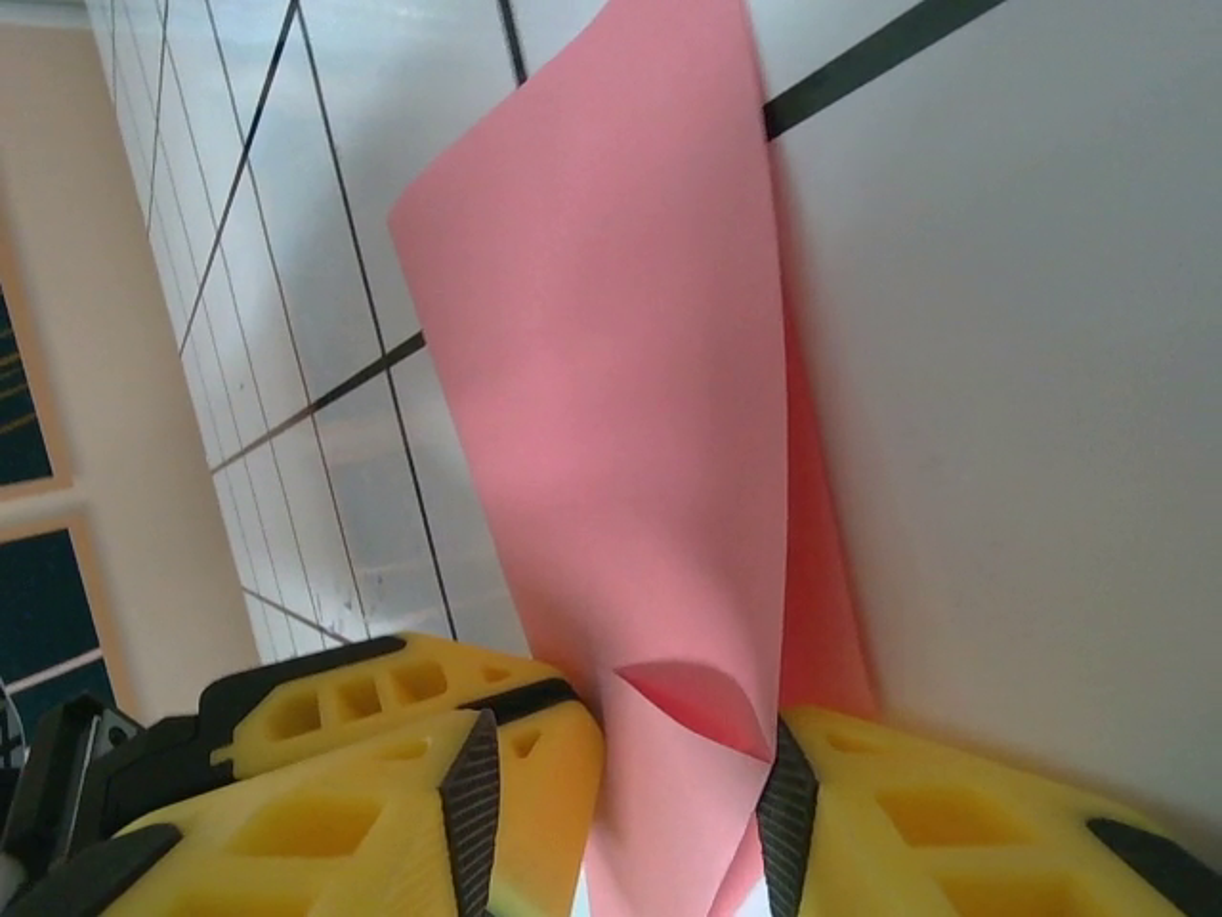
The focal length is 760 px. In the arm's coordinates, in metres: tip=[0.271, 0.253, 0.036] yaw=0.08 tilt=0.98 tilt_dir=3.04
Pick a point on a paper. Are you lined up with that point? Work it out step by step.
Paper: at (587, 243)
Going straight down, the gripper lands at: (756, 684)
Gap right in the image ≈ -0.038 m
Gap up in the image ≈ 0.058 m
Image right, in the arm's axes = (cos(yaw), sin(yaw)) = (cos(0.08), sin(0.08)) = (0.997, 0.080)
Image up, in the arm's axes = (-sin(yaw), cos(yaw)) = (-0.080, 0.997)
Move = gap right × image right + gap up × image up = -0.038 × (0.997, 0.080) + 0.058 × (-0.080, 0.997) = (-0.043, 0.055) m
New position = tip + move = (0.271, 0.253) + (-0.043, 0.055) = (0.228, 0.308) m
Distance to move = √((-0.043)² + 0.055²) = 0.070 m
Lined up (within 0.02 m)? 0.070 ≥ 0.02, so no
